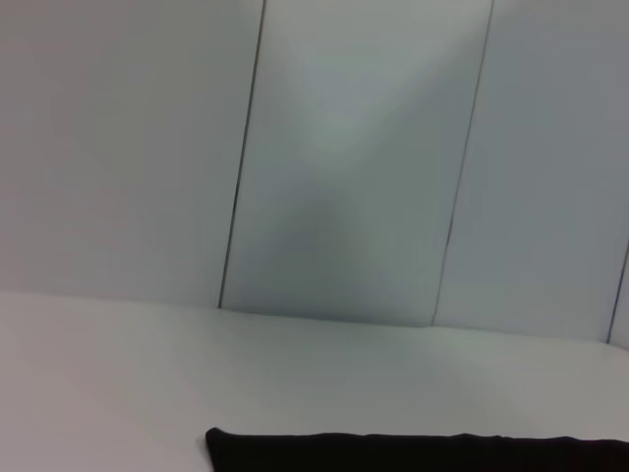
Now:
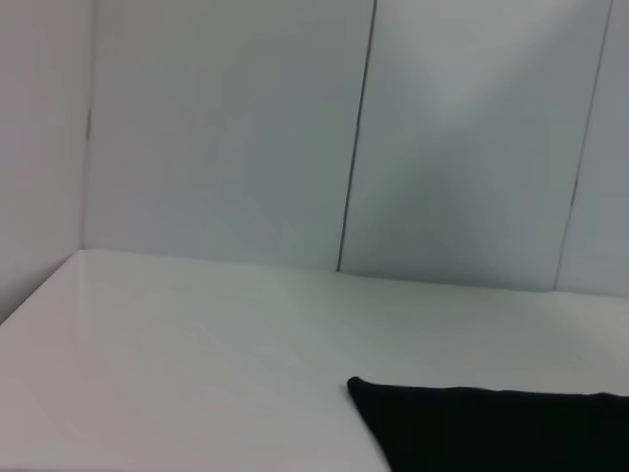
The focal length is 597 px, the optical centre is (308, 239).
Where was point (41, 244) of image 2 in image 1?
out of view
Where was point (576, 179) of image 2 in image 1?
[451, 218]
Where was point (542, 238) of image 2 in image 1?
[420, 274]
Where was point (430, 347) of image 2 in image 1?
[302, 389]
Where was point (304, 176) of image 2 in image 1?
[184, 208]
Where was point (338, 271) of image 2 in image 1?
[219, 308]
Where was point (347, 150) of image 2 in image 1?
[230, 183]
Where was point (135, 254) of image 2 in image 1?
out of view
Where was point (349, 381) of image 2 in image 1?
[207, 432]
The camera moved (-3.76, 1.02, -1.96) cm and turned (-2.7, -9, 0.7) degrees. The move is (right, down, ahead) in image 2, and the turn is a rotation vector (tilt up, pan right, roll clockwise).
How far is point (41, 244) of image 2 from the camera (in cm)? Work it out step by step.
Same point in image 1: out of view, so can't triangulate
Depth: about 72.4 cm
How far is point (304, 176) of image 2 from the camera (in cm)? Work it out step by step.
Same point in image 1: (184, 208)
Lens distortion: small
Corrected for the turn = (184, 208) rotated by (2.7, 9, -0.7) degrees = (279, 181)
Parallax in x = 279 - 304 = -25 px
Pixels from centre = 279 - 308 = -29 px
Depth = (focal length * move right - pixels from centre * move ahead) / parallax = (597 * (-3.76) - (-29) * (-1.96)) / (-25) = (-2244.72 - 56.84) / (-25) = -2301.56 / (-25) = 92.1 cm
